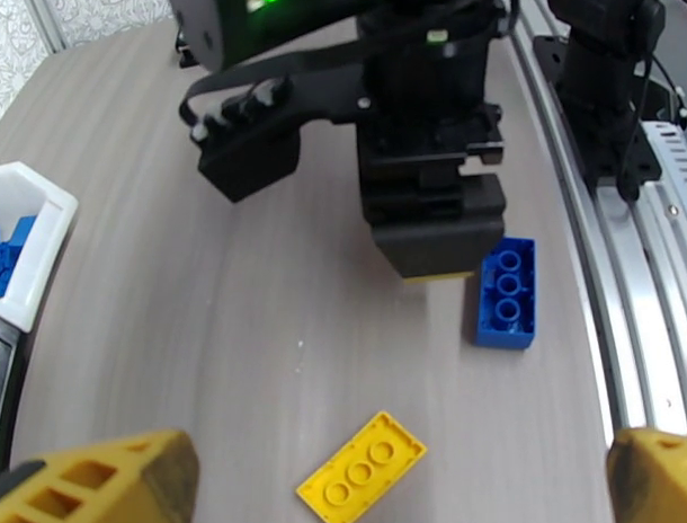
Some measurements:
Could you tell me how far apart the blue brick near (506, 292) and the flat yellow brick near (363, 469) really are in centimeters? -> 12.4
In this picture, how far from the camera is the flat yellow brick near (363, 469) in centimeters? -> 22.4
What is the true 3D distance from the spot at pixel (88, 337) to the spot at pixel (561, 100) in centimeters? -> 41.5
